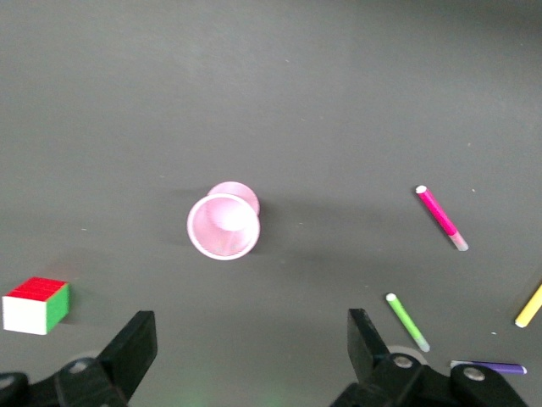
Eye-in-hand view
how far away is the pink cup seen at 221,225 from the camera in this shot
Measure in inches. 19.9 inches
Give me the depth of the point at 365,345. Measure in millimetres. 119 millimetres
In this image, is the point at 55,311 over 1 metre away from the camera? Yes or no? No
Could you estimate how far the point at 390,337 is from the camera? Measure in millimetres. 574 millimetres
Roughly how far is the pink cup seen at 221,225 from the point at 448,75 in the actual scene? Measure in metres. 0.394 metres
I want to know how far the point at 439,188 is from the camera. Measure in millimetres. 505 millimetres
